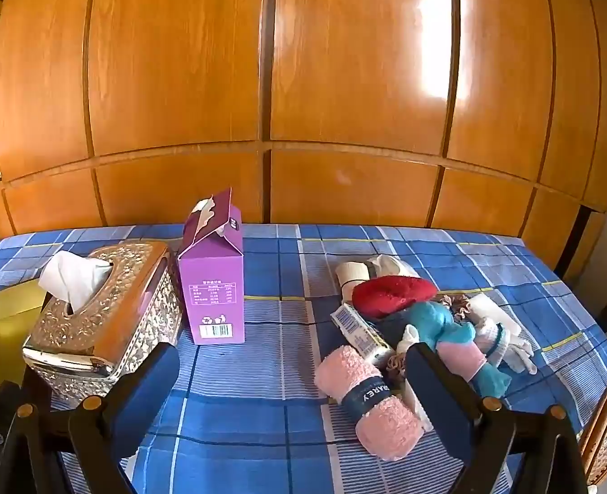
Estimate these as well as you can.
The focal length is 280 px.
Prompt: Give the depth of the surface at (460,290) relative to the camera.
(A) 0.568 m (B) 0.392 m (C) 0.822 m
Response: B

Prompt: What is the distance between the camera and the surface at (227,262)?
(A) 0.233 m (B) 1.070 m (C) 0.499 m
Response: A

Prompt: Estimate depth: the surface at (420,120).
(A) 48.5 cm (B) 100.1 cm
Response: A

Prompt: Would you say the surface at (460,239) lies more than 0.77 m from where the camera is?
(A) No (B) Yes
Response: A

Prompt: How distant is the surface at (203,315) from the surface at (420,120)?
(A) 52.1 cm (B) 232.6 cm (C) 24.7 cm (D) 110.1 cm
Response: A

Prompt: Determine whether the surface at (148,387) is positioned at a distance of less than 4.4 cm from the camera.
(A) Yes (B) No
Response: B

